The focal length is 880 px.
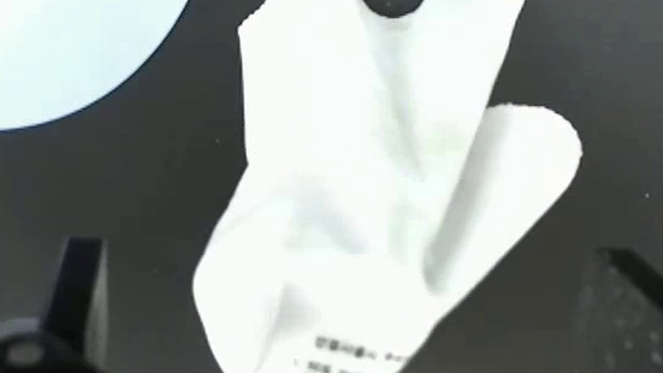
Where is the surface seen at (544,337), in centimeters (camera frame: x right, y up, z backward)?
(10.4, -7.5, -46.7)

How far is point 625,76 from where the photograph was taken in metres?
0.415

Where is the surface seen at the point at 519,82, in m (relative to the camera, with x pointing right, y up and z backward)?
(0.082, 0.047, -0.417)

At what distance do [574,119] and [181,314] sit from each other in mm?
221

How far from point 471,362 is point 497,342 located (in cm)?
1.8

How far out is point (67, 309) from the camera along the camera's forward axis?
12.6 cm

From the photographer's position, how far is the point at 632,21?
40.5 centimetres

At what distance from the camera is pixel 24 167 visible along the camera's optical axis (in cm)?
44.6

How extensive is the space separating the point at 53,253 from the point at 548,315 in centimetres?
25.7

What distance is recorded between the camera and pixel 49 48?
0.419 m

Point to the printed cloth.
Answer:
[357, 215]

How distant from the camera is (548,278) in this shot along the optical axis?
45.5 centimetres

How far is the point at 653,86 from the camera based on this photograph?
41.6 cm

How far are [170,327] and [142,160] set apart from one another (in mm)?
99

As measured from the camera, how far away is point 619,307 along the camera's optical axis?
15.7 cm
